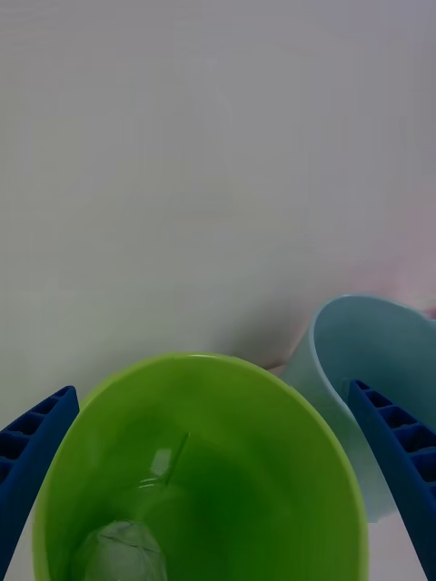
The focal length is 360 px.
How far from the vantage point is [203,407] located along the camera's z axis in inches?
10.85

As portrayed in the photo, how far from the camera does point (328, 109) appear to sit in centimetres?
27.8

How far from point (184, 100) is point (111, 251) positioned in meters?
0.12

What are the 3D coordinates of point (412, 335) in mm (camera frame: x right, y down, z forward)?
(188, 41, 340)

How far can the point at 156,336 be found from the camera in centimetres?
35.9

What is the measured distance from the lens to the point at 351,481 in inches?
7.78

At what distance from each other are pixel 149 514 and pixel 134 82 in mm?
358

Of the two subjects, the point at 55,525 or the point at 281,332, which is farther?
the point at 281,332

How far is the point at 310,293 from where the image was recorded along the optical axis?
0.43 meters

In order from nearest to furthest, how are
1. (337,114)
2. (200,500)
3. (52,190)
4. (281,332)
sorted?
(52,190), (337,114), (200,500), (281,332)

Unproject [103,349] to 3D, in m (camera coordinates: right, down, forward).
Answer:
(-0.107, 0.054, 0.336)

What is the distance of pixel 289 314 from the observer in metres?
0.44

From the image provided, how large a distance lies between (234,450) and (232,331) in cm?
14.8

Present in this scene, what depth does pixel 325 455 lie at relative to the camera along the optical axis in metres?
0.22

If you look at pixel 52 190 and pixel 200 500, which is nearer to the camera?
pixel 52 190

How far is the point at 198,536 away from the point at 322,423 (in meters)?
0.20

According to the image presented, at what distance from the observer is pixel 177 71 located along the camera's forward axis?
212mm

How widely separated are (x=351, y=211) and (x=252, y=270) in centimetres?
12.2

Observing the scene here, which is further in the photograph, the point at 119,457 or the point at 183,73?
the point at 119,457

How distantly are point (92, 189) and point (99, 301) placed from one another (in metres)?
0.10

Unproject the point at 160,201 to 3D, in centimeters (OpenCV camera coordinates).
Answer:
(-4.2, -6.8, 26.5)

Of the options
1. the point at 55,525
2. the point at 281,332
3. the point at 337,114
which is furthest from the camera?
the point at 281,332

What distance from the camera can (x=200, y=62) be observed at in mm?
214
